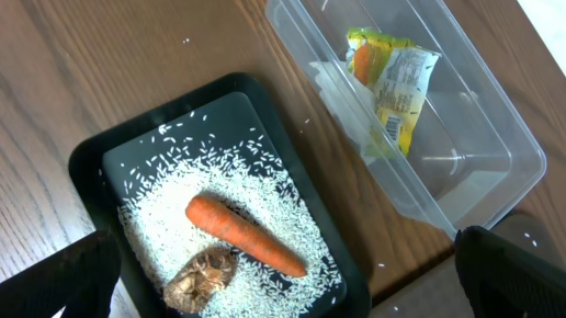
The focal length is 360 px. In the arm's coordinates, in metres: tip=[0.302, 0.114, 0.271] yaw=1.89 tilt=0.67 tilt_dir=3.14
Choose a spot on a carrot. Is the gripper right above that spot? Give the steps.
Carrot: pixel (210, 214)
Spot straight below the gripper: (219, 199)
Error right in the image ≈ -0.010 m
Error up in the image ≈ -0.012 m
Image right, in the arm's axes = (cos(yaw), sin(yaw)) = (cos(1.89), sin(1.89)) = (-0.314, 0.949)
Image up, in the arm's axes = (-sin(yaw), cos(yaw)) = (-0.949, -0.314)
Move = error right * image right + error up * image up = -0.010 * (-0.314, 0.949) + (-0.012) * (-0.949, -0.314) = (0.015, -0.006) m
New position = tip + move = (0.302, 0.114) + (0.015, -0.006) = (0.317, 0.108) m
Length of the move = sqrt(0.015^2 + (-0.006)^2) = 0.016 m
Lined up (within 0.02 m)? 0.016 < 0.02, so yes
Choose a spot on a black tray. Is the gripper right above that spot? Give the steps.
Black tray: pixel (100, 196)
Spot straight below the gripper: (219, 199)
Error right in the image ≈ -0.111 m
Error up in the image ≈ 0.002 m
Image right, in the arm's axes = (cos(yaw), sin(yaw)) = (cos(1.89), sin(1.89)) = (-0.314, 0.949)
Image up, in the arm's axes = (-sin(yaw), cos(yaw)) = (-0.949, -0.314)
Move = error right * image right + error up * image up = -0.111 * (-0.314, 0.949) + 0.002 * (-0.949, -0.314) = (0.033, -0.106) m
New position = tip + move = (0.302, 0.114) + (0.033, -0.106) = (0.335, 0.008) m
Length of the move = sqrt(0.033^2 + (-0.106)^2) = 0.111 m
Lined up (within 0.02 m)? 0.111 >= 0.02, so no
